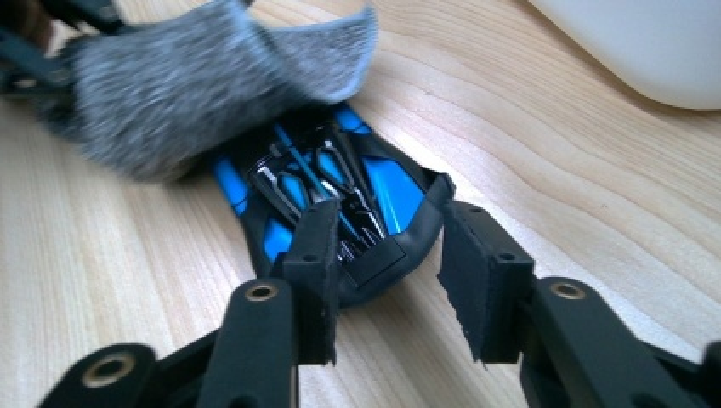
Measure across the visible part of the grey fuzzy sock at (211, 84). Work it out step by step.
Physical size ≈ 15.7 cm
Endpoints: (51, 129), (375, 39)
Size in the image = √((375 - 51)² + (129 - 39)²) = 336 px
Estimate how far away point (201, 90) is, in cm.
15.1
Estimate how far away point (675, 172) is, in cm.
13.8
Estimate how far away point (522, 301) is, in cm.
7.0
